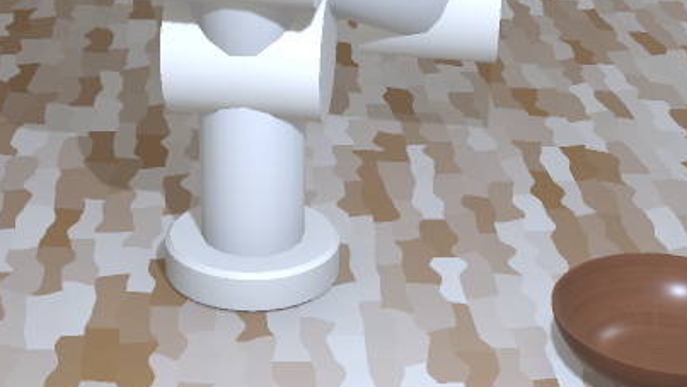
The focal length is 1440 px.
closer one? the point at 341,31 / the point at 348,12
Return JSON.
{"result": "point at 348,12"}
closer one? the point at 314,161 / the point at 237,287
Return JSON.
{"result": "point at 237,287"}
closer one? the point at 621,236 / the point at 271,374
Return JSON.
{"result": "point at 271,374"}
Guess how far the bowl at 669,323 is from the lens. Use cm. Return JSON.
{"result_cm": 109.3}
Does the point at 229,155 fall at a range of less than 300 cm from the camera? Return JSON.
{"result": true}
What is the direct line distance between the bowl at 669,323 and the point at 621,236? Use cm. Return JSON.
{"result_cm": 15.9}
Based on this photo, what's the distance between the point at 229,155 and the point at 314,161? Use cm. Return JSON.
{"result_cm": 28.4}
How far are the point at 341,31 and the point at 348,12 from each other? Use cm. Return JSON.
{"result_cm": 60.7}
